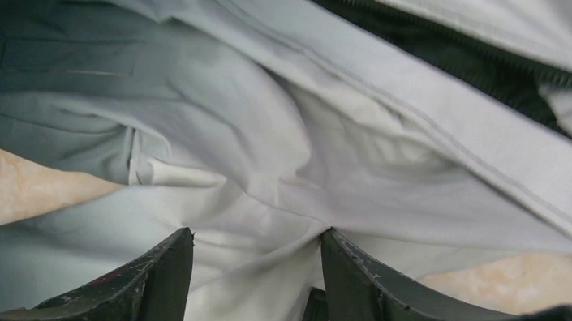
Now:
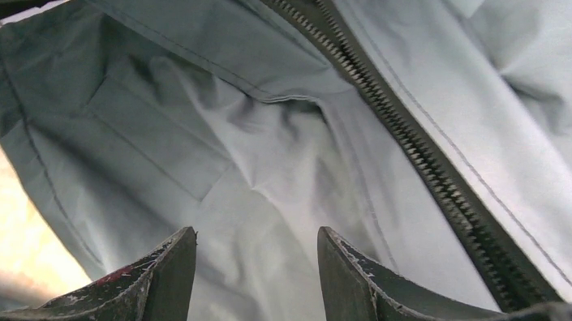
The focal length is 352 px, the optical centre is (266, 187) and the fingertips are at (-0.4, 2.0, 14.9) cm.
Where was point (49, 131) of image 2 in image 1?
out of view
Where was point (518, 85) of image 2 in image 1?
out of view
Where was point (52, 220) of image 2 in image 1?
[22, 138]
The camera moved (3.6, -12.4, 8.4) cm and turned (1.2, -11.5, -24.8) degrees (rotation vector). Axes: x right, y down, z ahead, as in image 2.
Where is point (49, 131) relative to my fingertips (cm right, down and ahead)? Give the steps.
Same point in image 1: out of view, so can't triangulate
Depth ≈ 28.7 cm
Right of the camera ≈ -17.9 cm
Down from the camera ≈ -4.6 cm
From the fingertips = (right, down, depth) − fingertips = (-17.9, -4.6, 28.7) − (-0.4, 2.0, 14.9) = (-17.5, -6.6, 13.8) cm
Between the fingers? no
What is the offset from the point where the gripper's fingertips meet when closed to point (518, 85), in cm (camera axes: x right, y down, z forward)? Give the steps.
Same point in image 1: out of view, so can't triangulate
Depth ≈ 17.1 cm
Right of the camera ≈ 12.4 cm
Down from the camera ≈ -5.0 cm
From the fingertips = (right, down, depth) − fingertips = (12.4, -5.0, 17.1) − (-0.4, 2.0, 14.9) = (12.8, -7.0, 2.2) cm
Between the fingers? no
